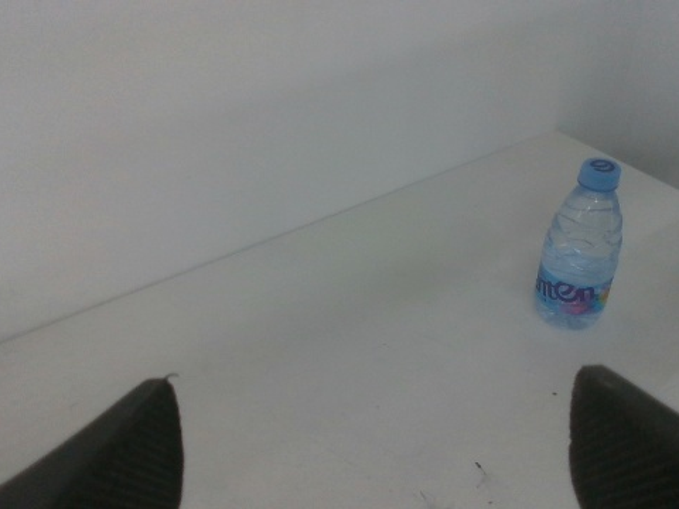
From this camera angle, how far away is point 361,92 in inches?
27.27

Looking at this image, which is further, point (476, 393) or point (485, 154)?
point (485, 154)

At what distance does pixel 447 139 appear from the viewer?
0.803 m

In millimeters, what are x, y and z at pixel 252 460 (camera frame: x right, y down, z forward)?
(-68, 161, 504)

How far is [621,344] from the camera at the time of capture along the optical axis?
0.576m

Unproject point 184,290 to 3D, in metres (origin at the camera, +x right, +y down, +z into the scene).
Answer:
(-0.161, 0.038, 0.673)

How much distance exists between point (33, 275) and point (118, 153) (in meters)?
0.141

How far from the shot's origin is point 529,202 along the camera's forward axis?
30.11 inches

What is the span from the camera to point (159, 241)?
0.660 m

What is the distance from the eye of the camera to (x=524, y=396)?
1.759ft

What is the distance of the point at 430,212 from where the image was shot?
0.759 meters

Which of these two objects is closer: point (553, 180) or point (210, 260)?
point (210, 260)

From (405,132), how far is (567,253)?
0.935 ft

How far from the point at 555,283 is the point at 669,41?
514 millimetres

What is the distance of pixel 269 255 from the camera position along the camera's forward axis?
0.711 m

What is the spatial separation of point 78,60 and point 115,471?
20.08 inches

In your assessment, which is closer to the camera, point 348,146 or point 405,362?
point 405,362

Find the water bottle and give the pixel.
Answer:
[579,248]
